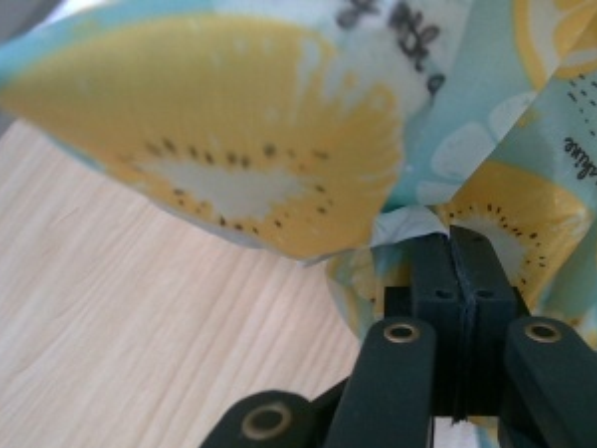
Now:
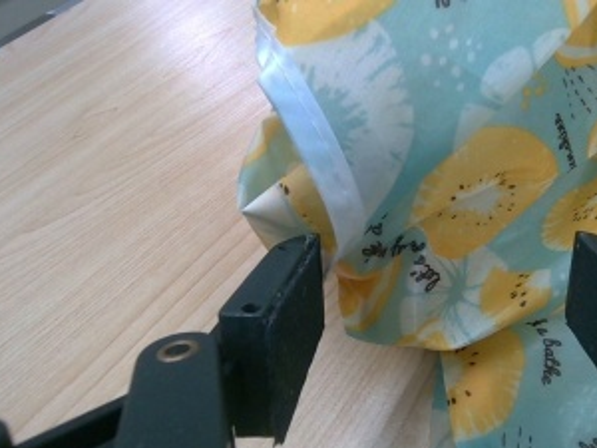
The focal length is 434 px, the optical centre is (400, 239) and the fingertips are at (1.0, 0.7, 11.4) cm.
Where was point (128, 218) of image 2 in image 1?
[110, 328]
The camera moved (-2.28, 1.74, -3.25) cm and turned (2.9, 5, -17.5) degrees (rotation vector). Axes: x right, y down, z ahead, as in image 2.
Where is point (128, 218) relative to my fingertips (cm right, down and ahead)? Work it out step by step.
In image 1: (110, 328)
Lens distortion: small
Without the rotation = (110, 328) rotated by (-2.9, -5, 17.5) degrees = (32, 253)
Shift in x = 32 - 128 = -96 px
Pixels from centre = 32 - 400 = -368 px
Depth = (focal length * move right - pixels from centre * move ahead) / shift = (434 * (-2.28) - (-368) * (-3.25)) / (-96) = (-989.52 - 1196) / (-96) = -2185.52 / (-96) = 22.8 cm
Right of the camera: about -14.5 cm
Down from the camera: about -1.1 cm
From the fingertips = (right, down, depth) - fingertips = (-14.5, -1.1, 22.8) - (1.0, 0.7, 11.4) = (-15.5, -1.8, 11.4) cm
Between the fingers? no
